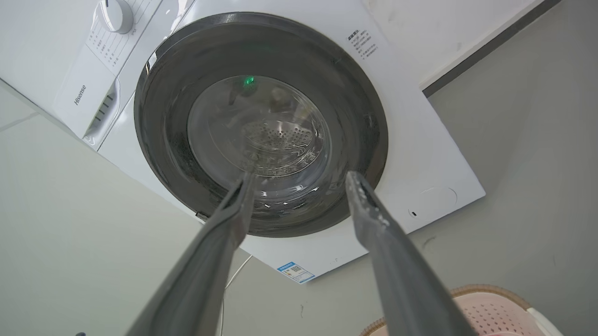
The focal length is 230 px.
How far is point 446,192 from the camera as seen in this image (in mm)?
551

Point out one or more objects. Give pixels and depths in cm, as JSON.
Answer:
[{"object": "laundry basket", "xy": [495, 310], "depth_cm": 34.4}]

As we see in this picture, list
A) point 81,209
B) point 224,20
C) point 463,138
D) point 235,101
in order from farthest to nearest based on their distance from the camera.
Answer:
1. point 81,209
2. point 463,138
3. point 235,101
4. point 224,20

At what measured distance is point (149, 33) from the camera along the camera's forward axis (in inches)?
16.45

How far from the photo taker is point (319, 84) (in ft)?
1.247

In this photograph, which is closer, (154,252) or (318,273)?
(318,273)

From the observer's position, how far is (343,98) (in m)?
0.386

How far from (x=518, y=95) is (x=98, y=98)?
44.91 inches

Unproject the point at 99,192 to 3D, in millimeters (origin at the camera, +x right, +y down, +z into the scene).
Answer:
(-1090, 148, 1243)

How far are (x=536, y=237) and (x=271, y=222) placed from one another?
1.887 feet

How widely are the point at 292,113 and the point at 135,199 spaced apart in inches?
50.21

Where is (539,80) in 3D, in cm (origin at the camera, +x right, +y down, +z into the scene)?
(74.3, -26.1, 65.9)

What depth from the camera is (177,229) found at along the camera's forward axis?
1395 mm

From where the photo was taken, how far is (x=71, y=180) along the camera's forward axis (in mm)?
1205

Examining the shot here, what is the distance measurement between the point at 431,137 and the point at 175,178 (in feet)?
1.861

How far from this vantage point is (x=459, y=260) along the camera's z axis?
52.6cm

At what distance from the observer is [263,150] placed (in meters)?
0.550

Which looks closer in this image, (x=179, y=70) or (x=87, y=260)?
(x=179, y=70)
